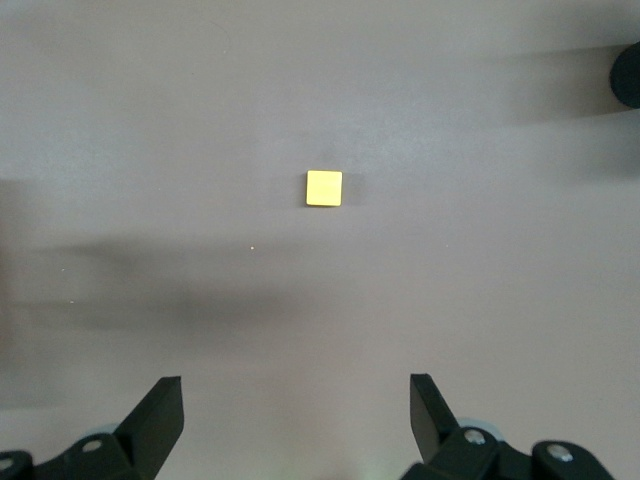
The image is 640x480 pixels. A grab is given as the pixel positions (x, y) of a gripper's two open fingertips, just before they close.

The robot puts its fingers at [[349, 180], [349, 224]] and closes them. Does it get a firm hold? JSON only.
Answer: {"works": false, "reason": "slips"}

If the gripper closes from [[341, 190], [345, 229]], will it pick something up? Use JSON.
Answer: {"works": false, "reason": "finger_hits_object"}

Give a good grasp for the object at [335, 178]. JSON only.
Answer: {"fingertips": [[301, 187], [346, 188]]}

